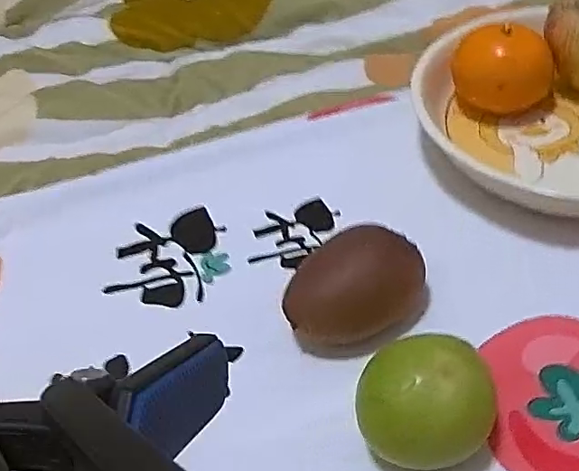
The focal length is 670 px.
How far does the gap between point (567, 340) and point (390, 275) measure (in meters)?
0.084

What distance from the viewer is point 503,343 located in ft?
0.921

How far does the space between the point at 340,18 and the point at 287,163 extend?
1.701ft

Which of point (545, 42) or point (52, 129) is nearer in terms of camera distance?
point (545, 42)

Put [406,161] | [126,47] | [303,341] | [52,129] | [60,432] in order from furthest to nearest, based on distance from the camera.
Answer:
[126,47] → [52,129] → [406,161] → [303,341] → [60,432]

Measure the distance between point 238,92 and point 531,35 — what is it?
48.1cm

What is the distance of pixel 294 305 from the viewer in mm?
285

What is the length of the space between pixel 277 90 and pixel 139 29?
0.957 ft

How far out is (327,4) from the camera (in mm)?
857

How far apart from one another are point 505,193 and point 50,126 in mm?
633

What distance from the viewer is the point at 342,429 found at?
0.267 m

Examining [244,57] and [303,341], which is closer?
[303,341]

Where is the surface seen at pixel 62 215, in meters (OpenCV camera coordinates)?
(-0.140, -0.010, 0.397)

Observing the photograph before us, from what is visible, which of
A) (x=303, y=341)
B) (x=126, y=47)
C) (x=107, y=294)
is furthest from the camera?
(x=126, y=47)

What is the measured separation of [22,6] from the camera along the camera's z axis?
1085 millimetres

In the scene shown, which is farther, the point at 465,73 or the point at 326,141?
the point at 326,141

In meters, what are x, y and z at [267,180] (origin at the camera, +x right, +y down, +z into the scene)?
(-0.013, -0.031, 0.387)

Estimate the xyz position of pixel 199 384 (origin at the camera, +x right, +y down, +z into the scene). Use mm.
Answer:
(-19, 30, 133)

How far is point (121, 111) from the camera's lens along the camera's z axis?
805 mm

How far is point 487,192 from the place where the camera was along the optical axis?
1.144ft

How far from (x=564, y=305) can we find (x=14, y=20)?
1.096 m

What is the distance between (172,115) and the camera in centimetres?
79.8

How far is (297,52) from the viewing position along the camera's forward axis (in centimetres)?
83.0
